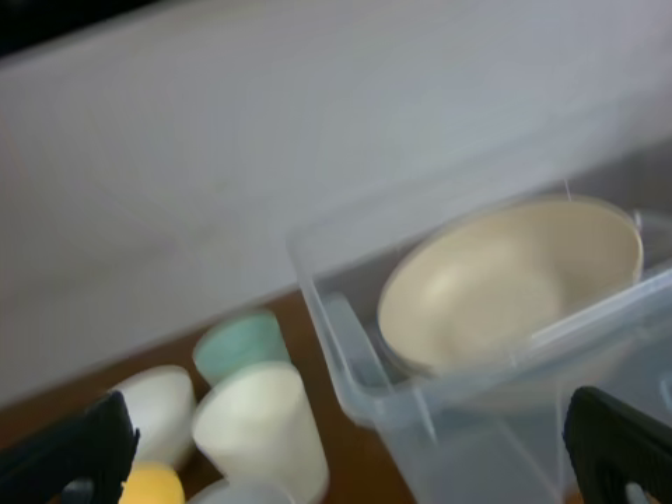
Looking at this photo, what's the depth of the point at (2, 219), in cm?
I'd estimate 56.3 centimeters.
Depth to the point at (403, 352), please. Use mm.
It's roughly 361 millimeters from the lens.
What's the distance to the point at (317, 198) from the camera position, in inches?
I'd estimate 24.2 inches.
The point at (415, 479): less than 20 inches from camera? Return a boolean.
true
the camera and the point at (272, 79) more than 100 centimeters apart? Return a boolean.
false
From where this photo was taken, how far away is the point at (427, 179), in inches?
The camera is 24.9 inches from the point at (427, 179).
